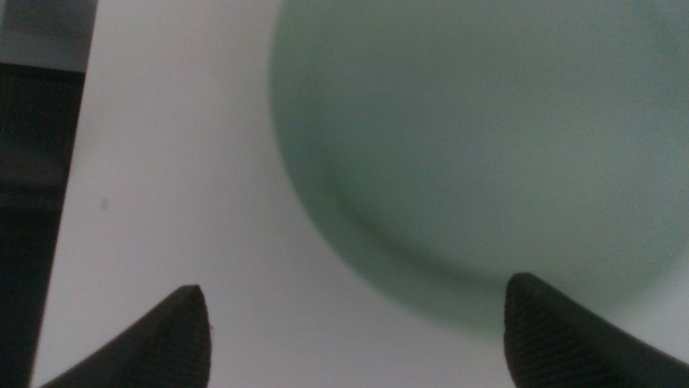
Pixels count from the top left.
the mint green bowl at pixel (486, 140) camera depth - 21.2 centimeters
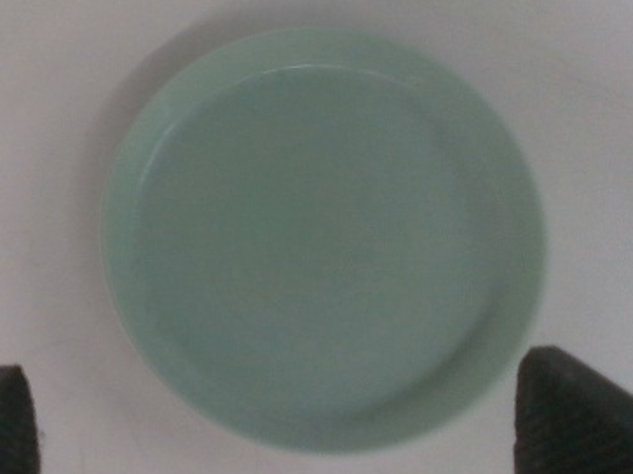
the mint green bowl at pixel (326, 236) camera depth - 36.0 centimeters
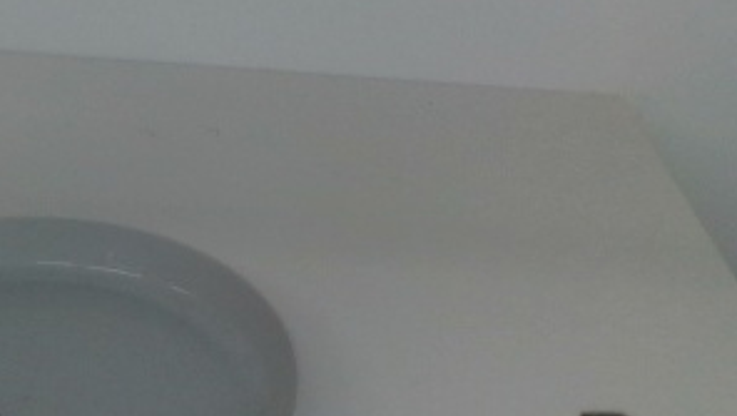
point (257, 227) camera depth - 49.8 centimeters
